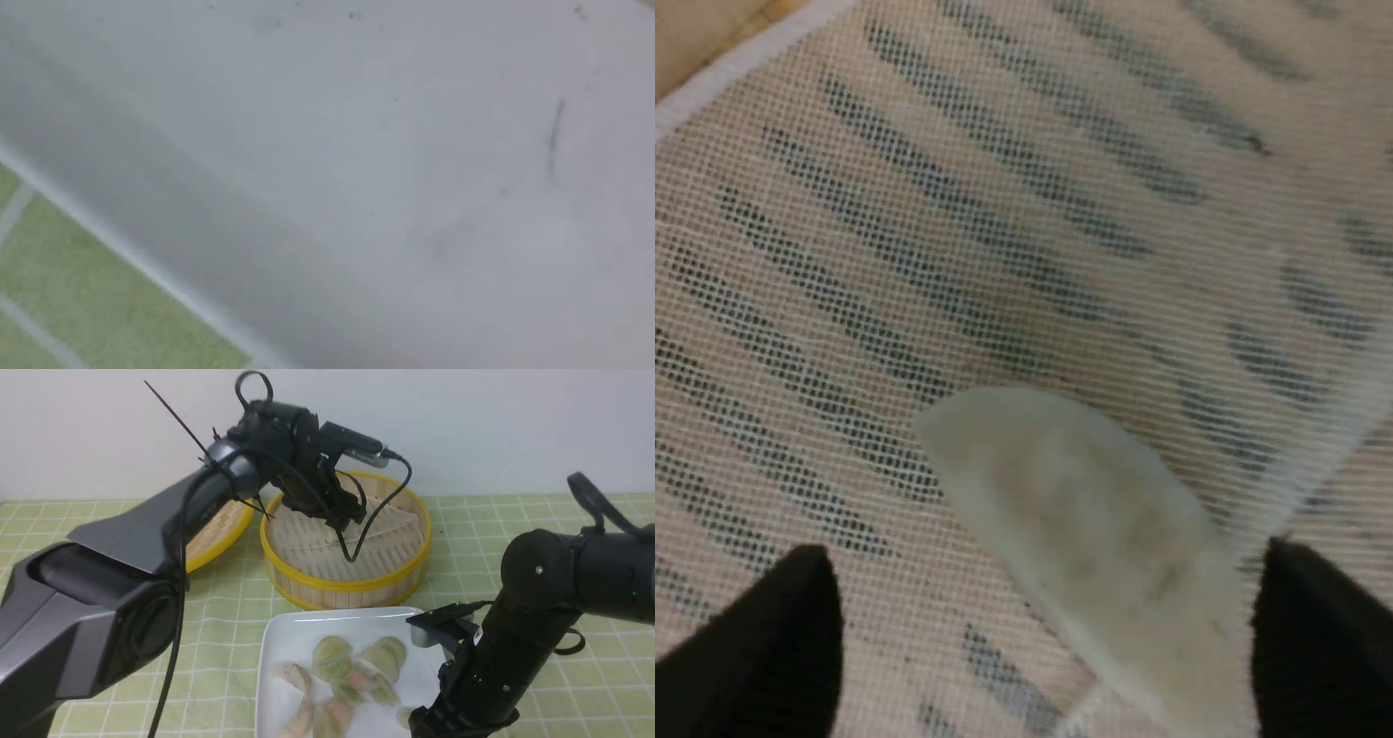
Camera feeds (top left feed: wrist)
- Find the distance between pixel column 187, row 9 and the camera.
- 15.9 centimeters.
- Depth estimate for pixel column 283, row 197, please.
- 16.5 centimeters.
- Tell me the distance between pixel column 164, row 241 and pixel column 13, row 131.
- 2.7 centimeters.
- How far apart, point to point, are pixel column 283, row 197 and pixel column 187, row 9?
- 3.0 centimeters.
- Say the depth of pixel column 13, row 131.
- 15.9 centimeters.
